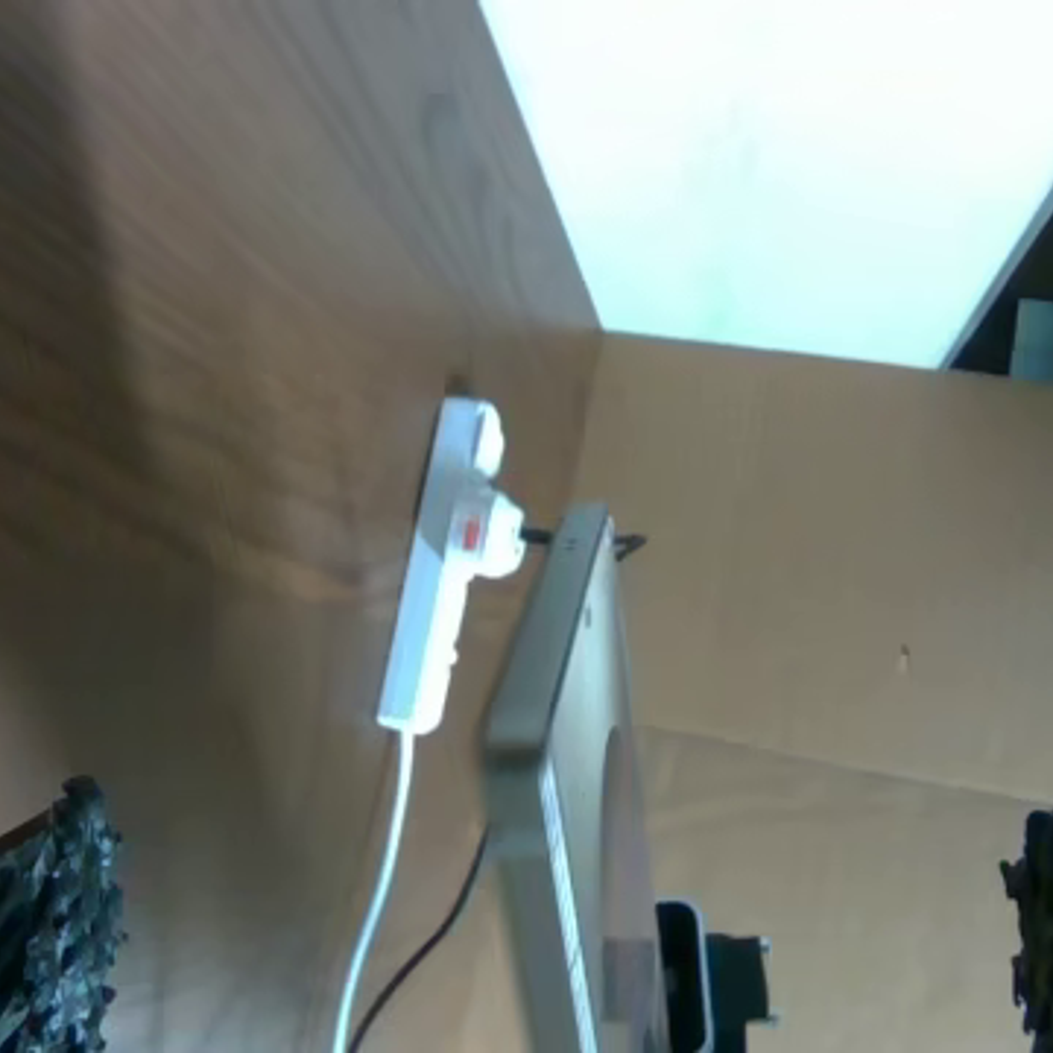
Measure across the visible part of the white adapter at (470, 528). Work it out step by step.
Real size ~ 20.9 cm
Opposite edges: (431, 729), (494, 410)
Apparent size = sqrt((494 - 431)**2 + (729 - 410)**2) = 325 px
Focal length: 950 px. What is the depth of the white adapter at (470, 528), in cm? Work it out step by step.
Distance = focal length * real size / apparent size = 950 * 20.9 / 325 = 61.1 cm
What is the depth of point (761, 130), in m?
0.640
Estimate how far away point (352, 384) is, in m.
0.478
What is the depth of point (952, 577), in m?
0.938
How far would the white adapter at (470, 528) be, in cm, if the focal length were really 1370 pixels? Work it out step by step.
Distance = focal length * real size / apparent size = 1370 * 20.9 / 325 = 88.1 cm
